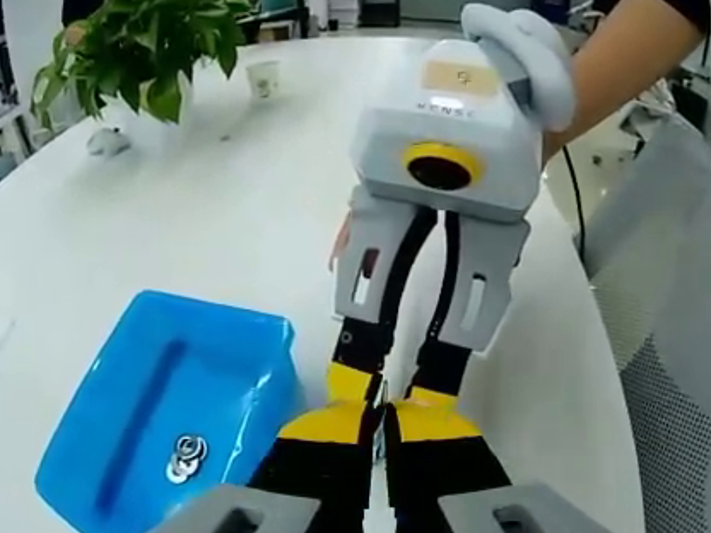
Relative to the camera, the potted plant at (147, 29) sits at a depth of 13.2 in.
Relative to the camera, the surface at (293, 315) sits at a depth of 10.9 in.
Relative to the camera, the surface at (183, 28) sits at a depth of 15.4 in.
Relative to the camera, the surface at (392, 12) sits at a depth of 198.0 in.
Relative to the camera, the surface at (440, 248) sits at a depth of 12.8 in.
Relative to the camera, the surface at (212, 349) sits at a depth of 9.6 in.
